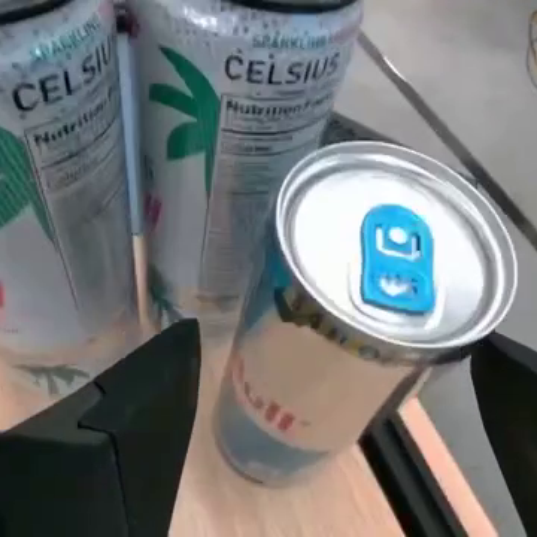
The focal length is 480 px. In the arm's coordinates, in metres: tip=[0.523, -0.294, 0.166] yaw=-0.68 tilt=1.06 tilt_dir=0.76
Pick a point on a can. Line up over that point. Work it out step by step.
Can: at (367, 328)
Spot straight below the gripper: (343, 352)
Gap right in the image ≈ -0.003 m
Gap up in the image ≈ -0.008 m, after correcting for the viewing angle (in raw pixels, the point is above the landing spot)
Image right, in the arm's axes = (cos(yaw), sin(yaw)) = (cos(-0.68), sin(-0.68)) = (0.778, -0.629)
Image up, in the arm's axes = (-sin(yaw), cos(yaw)) = (0.629, 0.778)
Move = gap right · image right + gap up · image up = -0.003 · (0.778, -0.629) + (-0.008) · (0.629, 0.778) = (-0.007, -0.004) m
New position = tip + move = (0.523, -0.294) + (-0.007, -0.004) = (0.516, -0.298) m
Length of the move = √((-0.007)² + (-0.004)²) = 0.008 m
Already lined up (within 0.02 m)? 0.008 < 0.02, so yes
